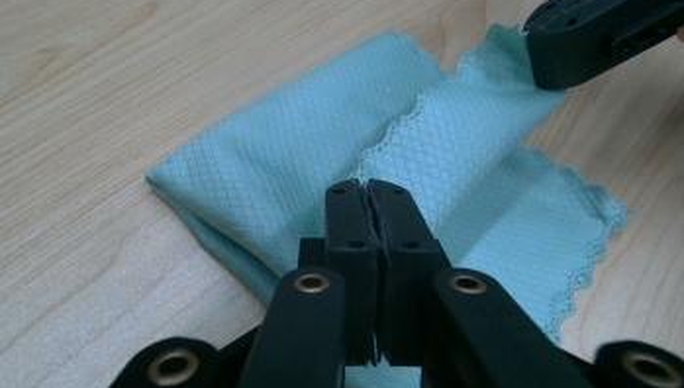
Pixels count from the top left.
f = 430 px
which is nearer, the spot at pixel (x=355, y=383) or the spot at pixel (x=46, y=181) spot at pixel (x=355, y=383)
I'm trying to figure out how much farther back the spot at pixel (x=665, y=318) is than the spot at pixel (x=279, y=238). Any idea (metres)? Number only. 0.036
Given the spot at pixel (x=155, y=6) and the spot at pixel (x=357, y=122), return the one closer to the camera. spot at pixel (x=357, y=122)
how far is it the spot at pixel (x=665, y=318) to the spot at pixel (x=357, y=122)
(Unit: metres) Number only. 0.127
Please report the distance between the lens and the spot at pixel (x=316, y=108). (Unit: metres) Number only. 0.167
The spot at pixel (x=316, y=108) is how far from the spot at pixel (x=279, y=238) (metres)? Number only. 0.070
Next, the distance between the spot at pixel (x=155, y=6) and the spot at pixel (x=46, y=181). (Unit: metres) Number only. 0.100
